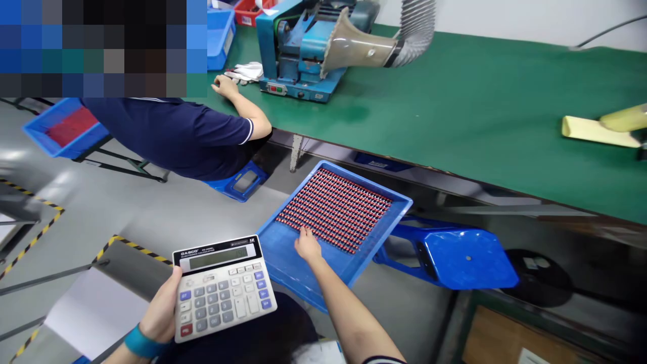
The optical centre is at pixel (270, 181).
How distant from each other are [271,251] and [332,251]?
22.3 cm

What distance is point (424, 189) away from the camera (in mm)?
1145

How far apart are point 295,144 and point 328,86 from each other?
1.023 ft

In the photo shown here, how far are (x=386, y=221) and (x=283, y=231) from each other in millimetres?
392

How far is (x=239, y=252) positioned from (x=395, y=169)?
122.2 centimetres

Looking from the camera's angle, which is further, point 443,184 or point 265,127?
point 443,184

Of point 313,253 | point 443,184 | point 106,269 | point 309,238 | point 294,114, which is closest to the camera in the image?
point 313,253

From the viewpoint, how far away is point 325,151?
1133mm

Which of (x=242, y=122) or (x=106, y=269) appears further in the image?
(x=106, y=269)

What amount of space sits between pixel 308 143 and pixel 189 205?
1160 millimetres

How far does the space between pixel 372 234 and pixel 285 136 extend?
0.97m

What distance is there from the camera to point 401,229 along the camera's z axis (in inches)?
35.09

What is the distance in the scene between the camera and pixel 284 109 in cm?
66.6

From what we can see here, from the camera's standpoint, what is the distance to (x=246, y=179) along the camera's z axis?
129.1cm

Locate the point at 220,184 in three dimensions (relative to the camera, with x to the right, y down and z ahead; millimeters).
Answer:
(-275, 21, 875)

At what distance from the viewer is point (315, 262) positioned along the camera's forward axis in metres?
0.40

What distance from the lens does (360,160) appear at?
1100mm

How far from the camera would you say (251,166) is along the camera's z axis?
95.9cm

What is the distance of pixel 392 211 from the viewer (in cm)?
60.4

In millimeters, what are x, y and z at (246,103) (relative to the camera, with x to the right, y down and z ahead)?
(-79, -352, 538)

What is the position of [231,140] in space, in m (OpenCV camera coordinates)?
(-0.119, -0.171, 0.496)

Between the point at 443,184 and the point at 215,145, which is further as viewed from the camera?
the point at 443,184

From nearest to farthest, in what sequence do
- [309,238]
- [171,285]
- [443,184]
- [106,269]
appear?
[171,285] → [309,238] → [443,184] → [106,269]
